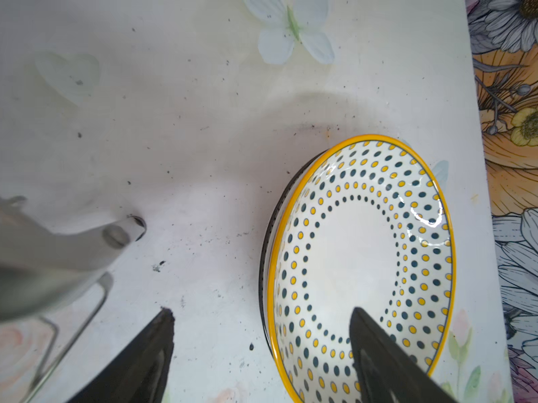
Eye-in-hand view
Does the petal-patterned plate @ x=362, y=249 lie closer than 22 cm to the tips of the claw? True or false? -> true
